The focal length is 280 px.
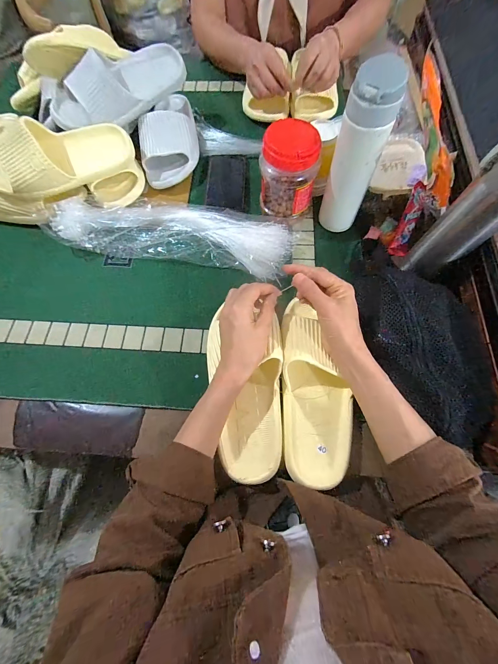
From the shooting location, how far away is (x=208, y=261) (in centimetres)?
49.8

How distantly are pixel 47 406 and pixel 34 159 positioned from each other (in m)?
0.401

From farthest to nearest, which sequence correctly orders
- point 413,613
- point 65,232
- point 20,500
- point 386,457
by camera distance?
point 65,232 > point 20,500 > point 386,457 > point 413,613

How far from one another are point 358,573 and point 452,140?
2.068 ft

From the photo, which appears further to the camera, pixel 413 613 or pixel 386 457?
pixel 386 457

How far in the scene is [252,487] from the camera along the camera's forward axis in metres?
0.381

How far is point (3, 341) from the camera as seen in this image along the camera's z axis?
1.490ft

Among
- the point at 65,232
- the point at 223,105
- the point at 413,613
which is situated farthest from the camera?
the point at 223,105

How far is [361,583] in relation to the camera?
0.223 meters

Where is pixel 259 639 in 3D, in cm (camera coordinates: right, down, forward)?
(0.7, 19.4, 17.8)

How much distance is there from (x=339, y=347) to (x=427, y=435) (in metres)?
0.134

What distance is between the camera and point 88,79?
19.74 inches

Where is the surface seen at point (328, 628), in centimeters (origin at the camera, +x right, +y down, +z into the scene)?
(5.4, 20.0, 19.0)

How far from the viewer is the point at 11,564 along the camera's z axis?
37.8 centimetres

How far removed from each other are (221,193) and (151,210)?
5.37 inches

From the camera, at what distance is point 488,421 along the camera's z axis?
375 millimetres

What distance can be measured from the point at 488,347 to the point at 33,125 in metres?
0.778

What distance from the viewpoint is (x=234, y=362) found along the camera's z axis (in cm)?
34.6

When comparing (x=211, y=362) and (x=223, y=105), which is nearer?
(x=211, y=362)

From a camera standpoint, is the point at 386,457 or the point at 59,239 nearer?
the point at 386,457

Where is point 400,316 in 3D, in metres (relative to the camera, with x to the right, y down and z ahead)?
(0.252, -0.027, 0.471)

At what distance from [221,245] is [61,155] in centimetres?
32.2

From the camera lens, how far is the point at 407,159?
0.493 meters
